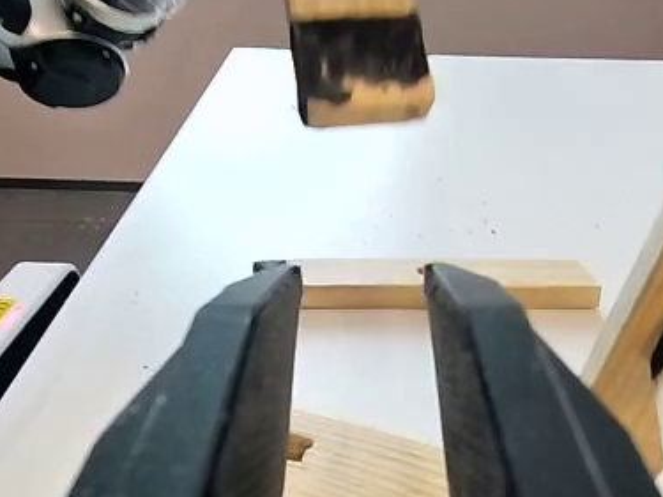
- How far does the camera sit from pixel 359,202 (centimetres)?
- 47.6 centimetres
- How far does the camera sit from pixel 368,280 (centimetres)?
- 36.6 centimetres
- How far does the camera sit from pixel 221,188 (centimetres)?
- 49.7 centimetres
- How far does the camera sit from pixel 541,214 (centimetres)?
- 45.1 centimetres
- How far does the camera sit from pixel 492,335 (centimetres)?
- 7.3 centimetres
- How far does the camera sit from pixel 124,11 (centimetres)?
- 36.4 centimetres
